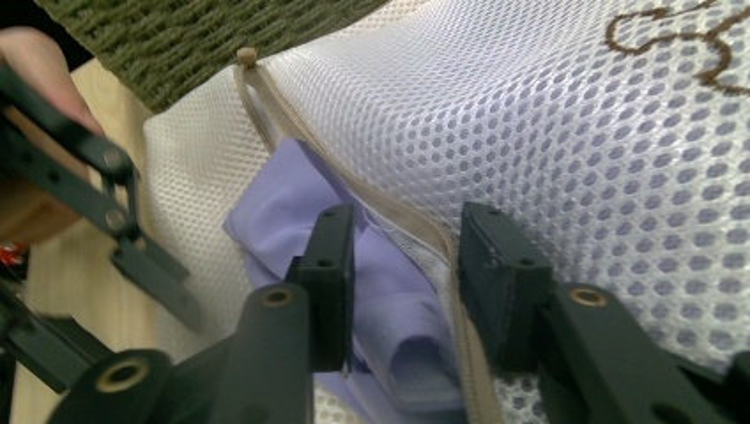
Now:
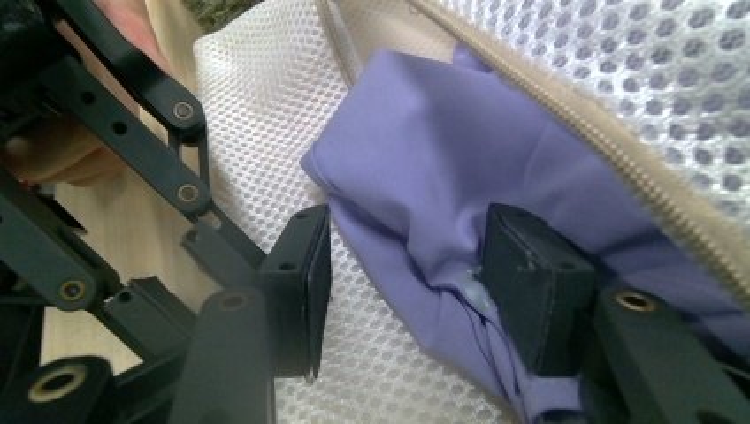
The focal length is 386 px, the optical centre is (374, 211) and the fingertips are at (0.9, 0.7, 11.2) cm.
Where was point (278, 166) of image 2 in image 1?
[212, 229]
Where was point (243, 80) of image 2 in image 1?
[185, 155]
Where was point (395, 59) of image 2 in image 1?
[294, 146]
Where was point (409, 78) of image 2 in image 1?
[304, 162]
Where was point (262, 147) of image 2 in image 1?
[200, 213]
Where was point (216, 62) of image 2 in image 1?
[163, 140]
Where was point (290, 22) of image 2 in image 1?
[220, 105]
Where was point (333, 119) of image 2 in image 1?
[247, 190]
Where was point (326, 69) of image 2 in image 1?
[251, 143]
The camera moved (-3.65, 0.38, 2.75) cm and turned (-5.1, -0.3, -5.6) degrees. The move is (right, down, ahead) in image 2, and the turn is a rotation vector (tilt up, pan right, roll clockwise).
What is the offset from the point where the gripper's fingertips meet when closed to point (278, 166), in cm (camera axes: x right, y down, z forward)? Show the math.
Same point in image 1: (212, 229)
Lens distortion: small
Corrected for the turn = (212, 229) rotated by (5.1, 0.3, 5.6) degrees = (215, 179)
Parallax in x = 215 - 278 = -63 px
Pixels from centre = 215 - 374 = -159 px
Depth = (focal length · move right - pixels from centre · move ahead) / parallax = (386 · (-3.65) - (-159) · 2.75) / (-63) = (-1408.9 - (-437.25)) / (-63) = -971.65 / (-63) = 15.4 cm
Right of the camera = (x - centre x) · depth / focal length = (278 - 374) · 15.4 / 386 = -3.8 cm
Down from the camera = (y - centre y) · depth / focal length = (166 - 211) · 15.4 / 386 = -1.8 cm
Offset = (right, down, depth) - fingertips = (-3.8, -1.8, 15.4) - (0.9, 0.7, 11.2) = (-4.7, -2.5, 4.2) cm
Between the fingers? no
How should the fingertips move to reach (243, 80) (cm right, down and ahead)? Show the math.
Same point in image 1: (185, 155)
Lens distortion: small
Corrected for the turn = (185, 155) rotated by (5.1, 0.3, 5.6) degrees = (192, 101)
Parallax in x = 192 - 243 = -51 px
Pixels from centre = 192 - 374 = -182 px
Depth = (focal length · move right - pixels from centre · move ahead) / parallax = (386 · (-3.65) - (-182) · 2.75) / (-51) = (-1408.9 - (-500.5)) / (-51) = -908.4 / (-51) = 17.8 cm
Right of the camera = (x - centre x) · depth / focal length = (243 - 374) · 17.8 / 386 = -6.0 cm
Down from the camera = (y - centre y) · depth / focal length = (80 - 211) · 17.8 / 386 = -6.0 cm
Offset = (right, down, depth) - fingertips = (-6.0, -6.0, 17.8) - (0.9, 0.7, 11.2) = (-6.9, -6.7, 6.6) cm
Between the fingers? no
